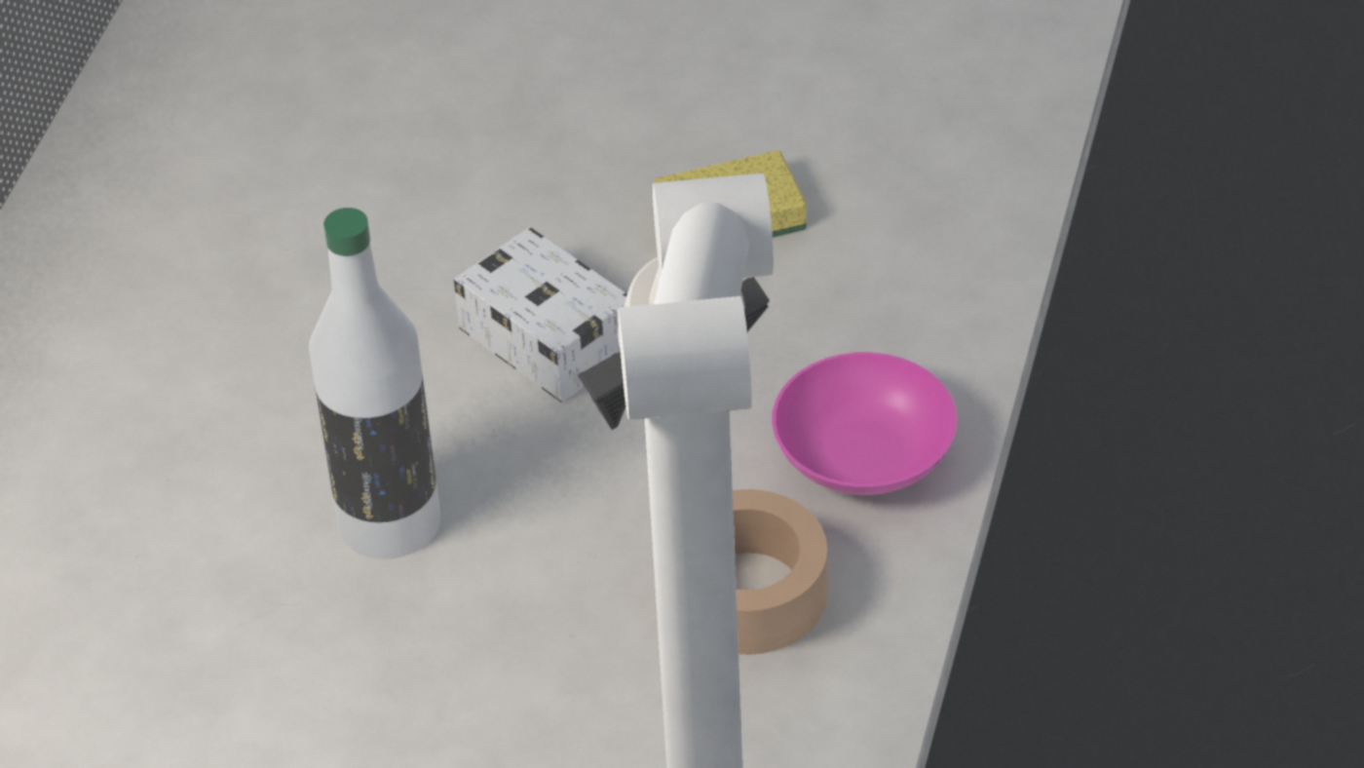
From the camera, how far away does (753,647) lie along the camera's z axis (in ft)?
7.865

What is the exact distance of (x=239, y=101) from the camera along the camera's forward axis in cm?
283.4

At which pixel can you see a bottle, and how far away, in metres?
(372, 403), 2.360 metres

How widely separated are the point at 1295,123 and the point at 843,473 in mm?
1507

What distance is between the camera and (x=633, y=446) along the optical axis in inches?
100.23

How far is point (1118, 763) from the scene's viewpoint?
323.9cm

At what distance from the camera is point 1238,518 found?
3449mm

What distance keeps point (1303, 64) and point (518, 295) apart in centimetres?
161.6

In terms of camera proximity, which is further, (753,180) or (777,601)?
(777,601)

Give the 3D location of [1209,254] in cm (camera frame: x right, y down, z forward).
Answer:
(57.7, -14.1, 371.6)

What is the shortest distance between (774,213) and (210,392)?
18.17 inches

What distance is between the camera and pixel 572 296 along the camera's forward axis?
2.580m

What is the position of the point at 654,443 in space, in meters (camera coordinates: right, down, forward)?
(-0.014, 0.031, 1.749)

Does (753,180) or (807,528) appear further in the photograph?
(807,528)

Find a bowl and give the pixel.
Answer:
(864, 422)

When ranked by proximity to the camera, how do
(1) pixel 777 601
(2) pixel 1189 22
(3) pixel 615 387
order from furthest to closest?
(2) pixel 1189 22, (1) pixel 777 601, (3) pixel 615 387

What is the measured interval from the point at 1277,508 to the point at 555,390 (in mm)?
1134

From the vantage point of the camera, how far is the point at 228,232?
2.724 metres

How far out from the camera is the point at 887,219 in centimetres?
270.8
